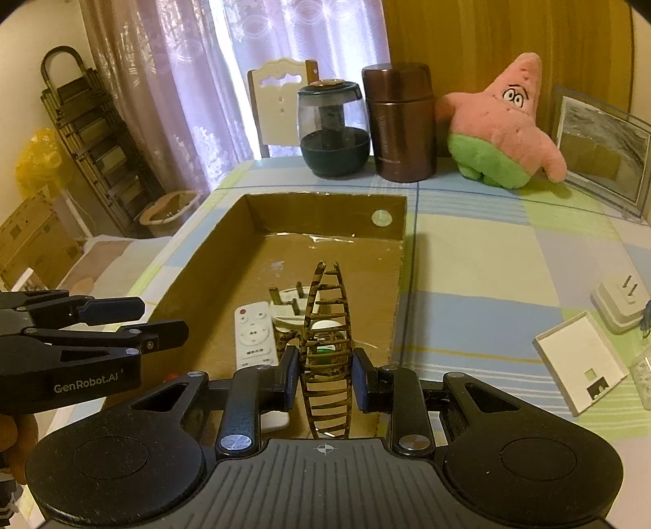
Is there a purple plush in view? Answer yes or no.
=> No
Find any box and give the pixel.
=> (391, 285)
